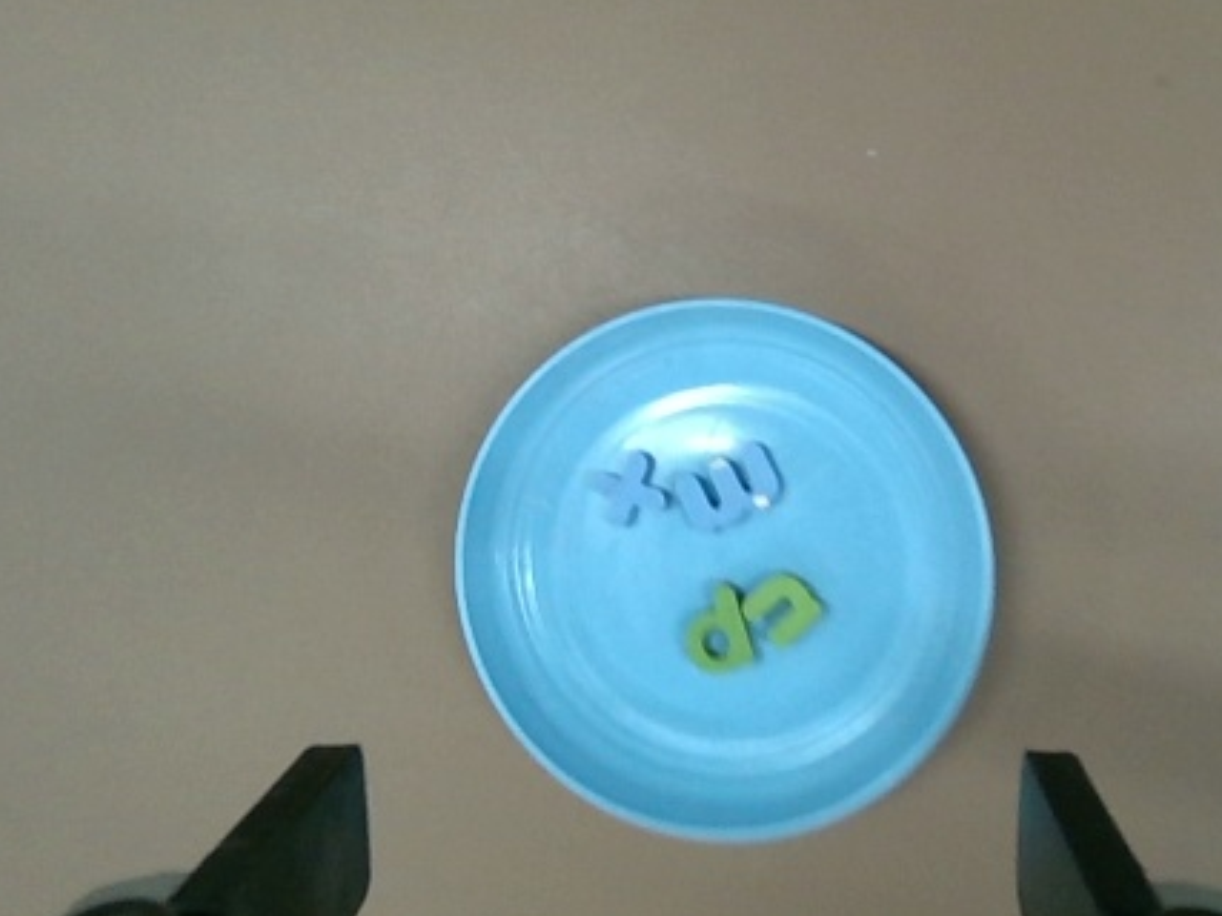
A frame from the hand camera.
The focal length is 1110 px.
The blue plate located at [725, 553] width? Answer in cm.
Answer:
Approx. 19.8 centimetres.
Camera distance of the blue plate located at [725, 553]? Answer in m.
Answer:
Approx. 0.425 metres.
